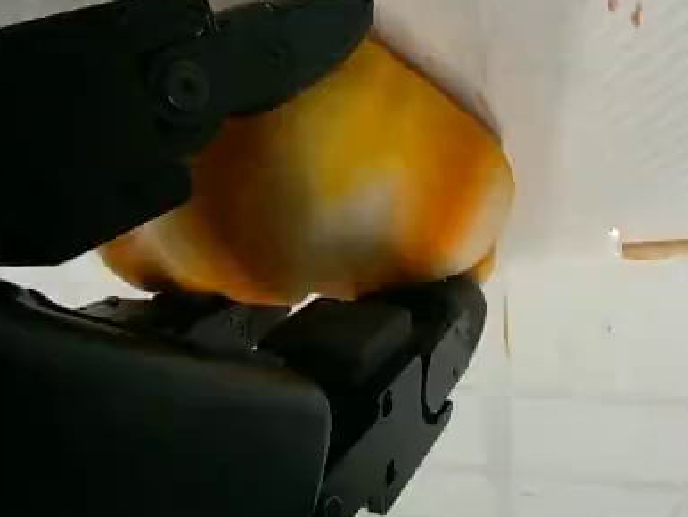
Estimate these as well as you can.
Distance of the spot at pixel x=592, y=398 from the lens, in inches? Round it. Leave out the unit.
11
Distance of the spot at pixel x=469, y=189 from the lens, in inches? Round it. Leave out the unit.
6
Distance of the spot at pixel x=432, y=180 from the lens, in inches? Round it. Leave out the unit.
5
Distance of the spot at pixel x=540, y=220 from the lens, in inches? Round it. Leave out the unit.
8
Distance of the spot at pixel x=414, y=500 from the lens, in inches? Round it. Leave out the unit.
15
